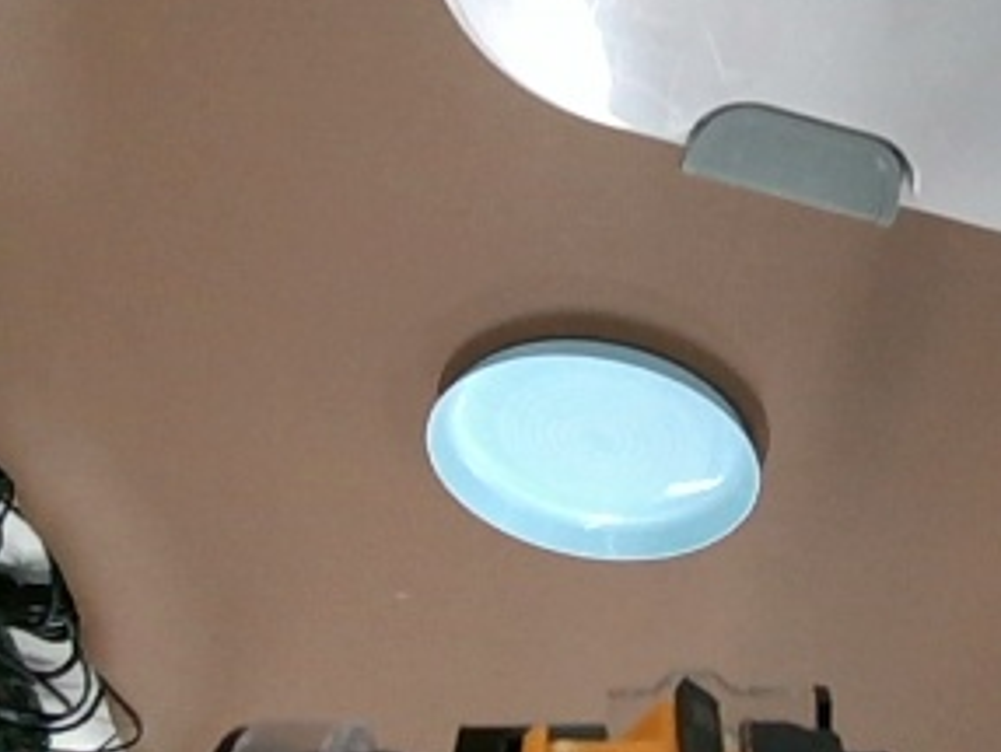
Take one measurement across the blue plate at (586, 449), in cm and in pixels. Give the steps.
Actual size ≈ 18.1 cm
Opposite edges: (428, 449), (754, 449)
Apparent size = 754 - 428 = 326 px
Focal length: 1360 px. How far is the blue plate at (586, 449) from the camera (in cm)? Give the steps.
Depth = focal length · actual size / apparent size = 1360 · 18.1 / 326 = 75.5 cm
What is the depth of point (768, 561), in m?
0.810
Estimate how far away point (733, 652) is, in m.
0.892
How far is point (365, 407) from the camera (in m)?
0.761
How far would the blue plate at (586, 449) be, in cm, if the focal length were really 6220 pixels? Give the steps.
Depth = focal length · actual size / apparent size = 6220 · 18.1 / 326 = 345.3 cm
